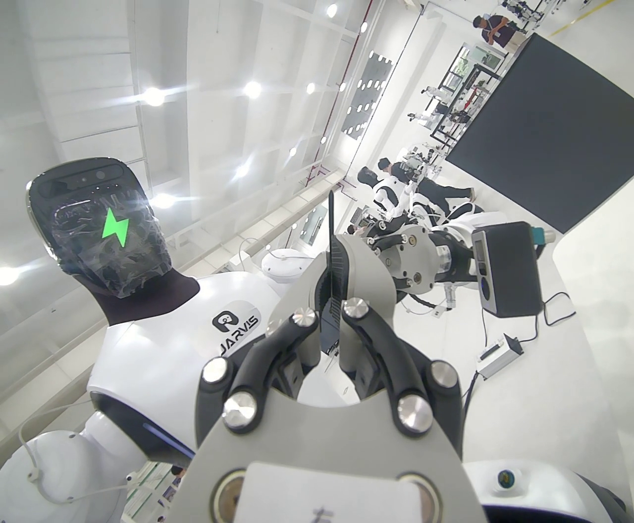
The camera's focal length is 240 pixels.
In the real scene, pixel (573, 78) and pixel (503, 161) are separated by 0.5 meters, point to point.
Of pixel (573, 78) and pixel (178, 91), the camera is closer to pixel (573, 78).
The depth of pixel (132, 372) is 0.3 meters.
Relative to the camera, pixel (503, 161) sits at a depth of 1.3 meters.
In this image, the depth of pixel (566, 192) is roughly 1.2 meters.
Weighing pixel (296, 55) against pixel (454, 443) for camera distance, the nearer is pixel (454, 443).
